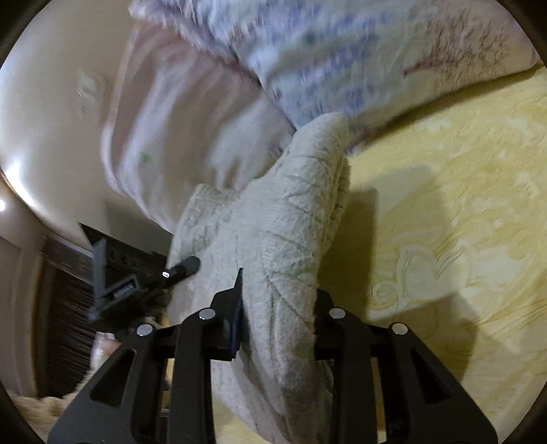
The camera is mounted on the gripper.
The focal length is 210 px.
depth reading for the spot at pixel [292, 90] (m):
0.184
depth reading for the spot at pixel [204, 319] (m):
0.073
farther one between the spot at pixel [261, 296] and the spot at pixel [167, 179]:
spot at pixel [167, 179]
